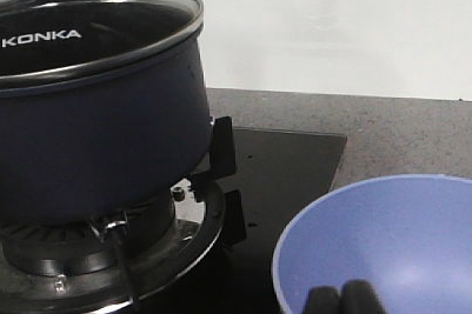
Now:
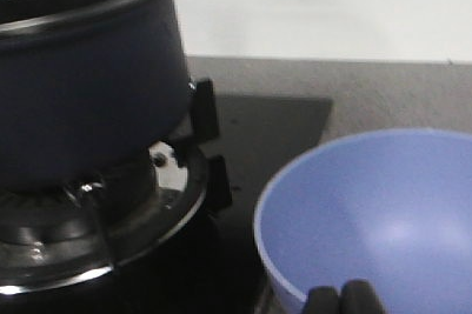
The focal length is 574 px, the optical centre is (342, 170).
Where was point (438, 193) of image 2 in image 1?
[449, 237]
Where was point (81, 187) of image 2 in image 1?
[106, 225]
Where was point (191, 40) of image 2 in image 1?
[210, 75]
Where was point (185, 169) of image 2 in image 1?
[203, 204]
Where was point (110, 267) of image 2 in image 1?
[130, 301]
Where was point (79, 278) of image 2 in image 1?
[99, 311]
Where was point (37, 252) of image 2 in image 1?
[59, 284]
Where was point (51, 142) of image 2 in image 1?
[79, 182]
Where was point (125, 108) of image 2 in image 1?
[150, 149]
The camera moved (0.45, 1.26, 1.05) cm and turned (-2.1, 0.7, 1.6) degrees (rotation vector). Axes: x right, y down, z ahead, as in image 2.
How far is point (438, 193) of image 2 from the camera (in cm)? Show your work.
In image 1: (449, 237)
Lens distortion: small
With the camera's turn undone = (449, 237) rotated by (2.1, -0.7, -1.6) degrees = (443, 213)
Shift in y = 213 - 193 = 20 px
Pixels from centre = 213 - 170 = 43 px
Depth = (focal length × move down - pixels from centre × move ahead) / shift = (574 × 1.26 - 43 × 1.05) / 20 = (723.24 - 45.15) / 20 = 678.09 / 20 = 33.9 cm
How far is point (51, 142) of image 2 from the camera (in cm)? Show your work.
In image 1: (79, 182)
Lens distortion: small
With the camera's turn undone = (79, 182) rotated by (2.1, -0.7, -1.6) degrees = (71, 168)
Shift in y = 168 - 142 = 26 px
Pixels from centre = 168 - 170 = -2 px
Depth = (focal length × move down - pixels from centre × move ahead) / shift = (574 × 1.26 - (-2) × 1.05) / 26 = (723.24 - (-2.1)) / 26 = 725.34 / 26 = 27.9 cm
